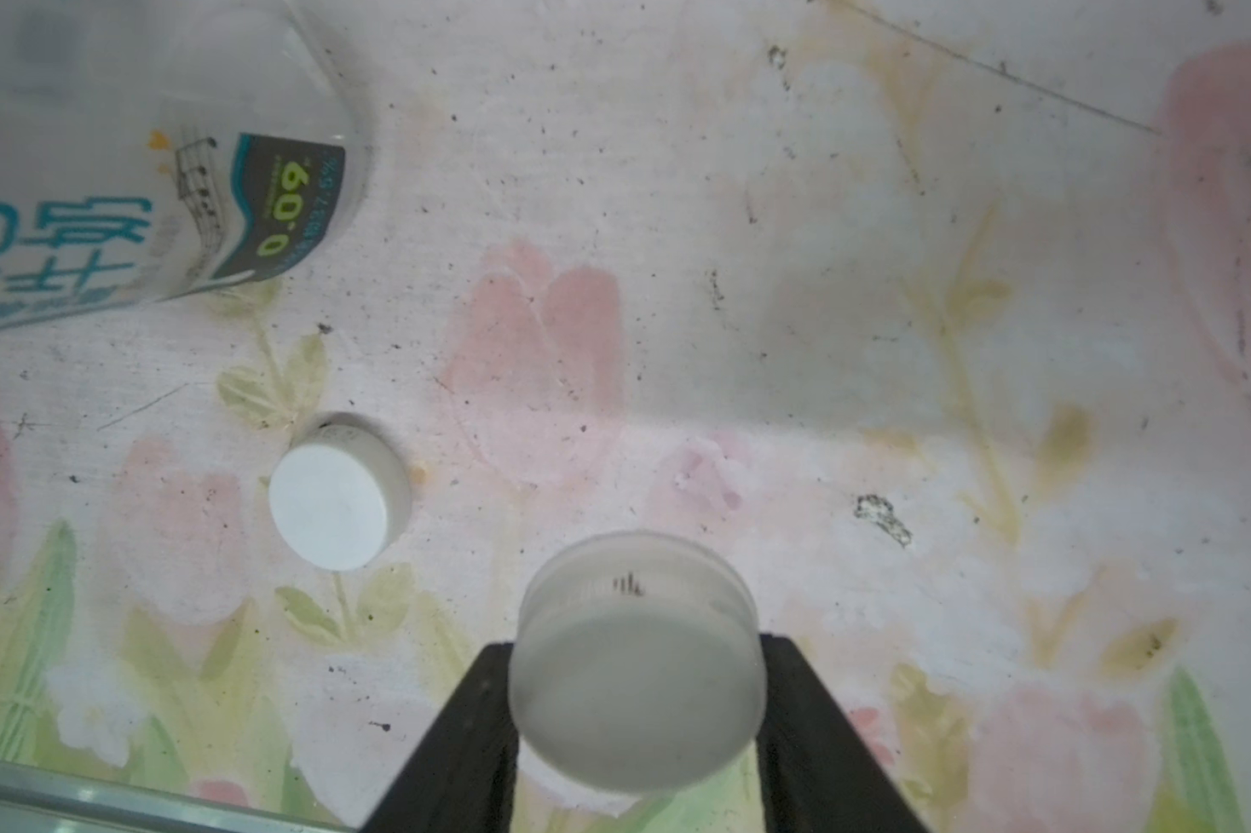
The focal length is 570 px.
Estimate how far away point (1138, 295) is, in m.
0.137
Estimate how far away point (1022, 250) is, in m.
0.138
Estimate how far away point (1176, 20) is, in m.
0.125
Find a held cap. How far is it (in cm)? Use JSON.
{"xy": [637, 672], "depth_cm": 8.2}
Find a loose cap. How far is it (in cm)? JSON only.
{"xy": [338, 496], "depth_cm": 16.9}
